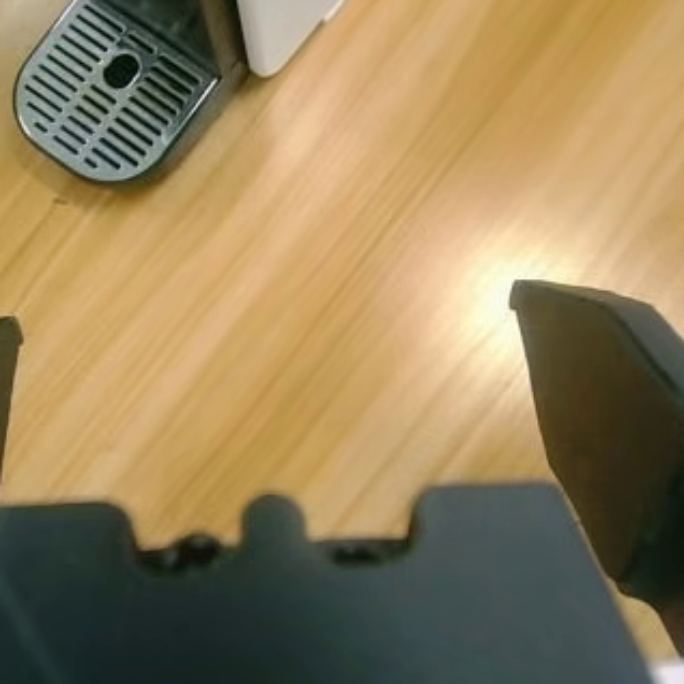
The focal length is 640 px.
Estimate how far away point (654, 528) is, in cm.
8.1
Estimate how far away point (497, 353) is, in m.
0.300
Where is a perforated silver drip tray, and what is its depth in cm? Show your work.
Position in the image: (108, 97)
Edge pixels: (34, 50), (174, 143)
Apparent span = √((174 - 34)² + (143 - 50)²) = 168 px
Physical span ≈ 8.4 cm
Distance = focal length × physical span / apparent span = 640 × 8.4 / 168 = 32.0 cm
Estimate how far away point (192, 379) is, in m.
0.310
